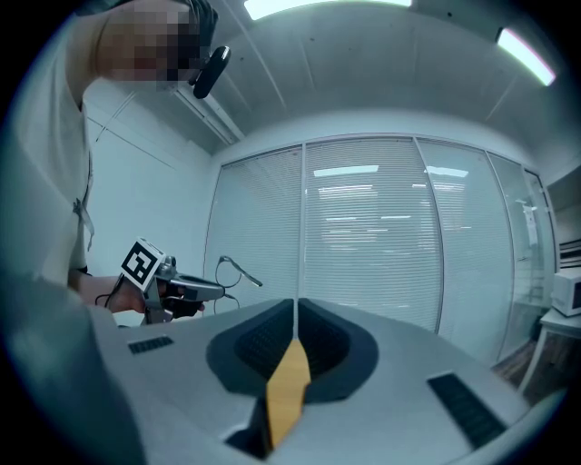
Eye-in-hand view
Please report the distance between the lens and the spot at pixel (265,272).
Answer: 1.078 meters
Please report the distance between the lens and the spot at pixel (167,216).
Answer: 1.121 meters
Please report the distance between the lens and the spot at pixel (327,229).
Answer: 1.006 meters
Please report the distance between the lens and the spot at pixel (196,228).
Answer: 1.429 meters
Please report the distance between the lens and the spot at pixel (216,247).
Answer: 1.290 meters
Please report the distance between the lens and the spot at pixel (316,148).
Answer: 1.174 meters
